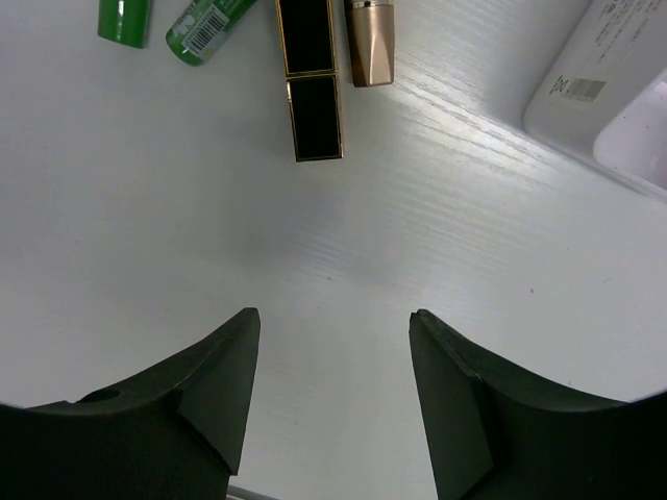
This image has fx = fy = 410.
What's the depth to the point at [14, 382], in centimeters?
28 centimeters.
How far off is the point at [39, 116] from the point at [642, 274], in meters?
0.34 meters.
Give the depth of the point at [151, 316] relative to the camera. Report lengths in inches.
10 inches.
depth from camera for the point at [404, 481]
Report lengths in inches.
12 inches.
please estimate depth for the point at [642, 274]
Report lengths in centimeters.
23 centimeters.
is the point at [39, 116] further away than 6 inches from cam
Yes.
